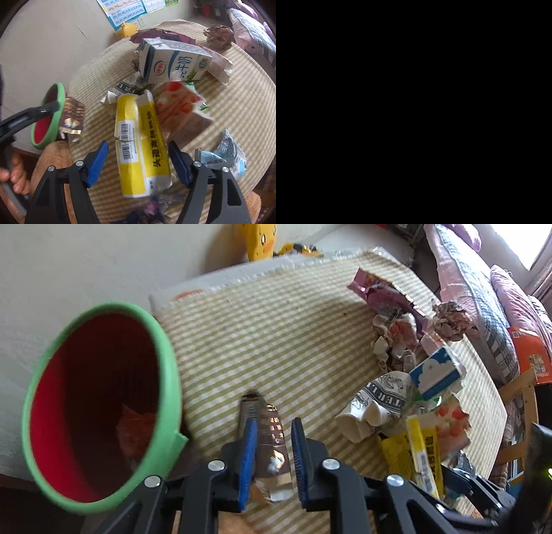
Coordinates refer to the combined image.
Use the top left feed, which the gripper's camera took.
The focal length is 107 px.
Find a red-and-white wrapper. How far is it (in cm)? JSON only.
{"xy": [179, 107], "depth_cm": 10.1}
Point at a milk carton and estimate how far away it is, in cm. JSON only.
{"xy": [174, 63], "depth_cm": 11.1}
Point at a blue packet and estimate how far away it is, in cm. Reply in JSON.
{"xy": [224, 155], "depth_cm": 8.8}
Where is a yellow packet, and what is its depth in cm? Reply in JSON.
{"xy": [143, 146], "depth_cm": 10.0}
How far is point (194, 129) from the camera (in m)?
0.096
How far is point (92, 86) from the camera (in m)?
0.241
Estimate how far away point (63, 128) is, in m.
0.160
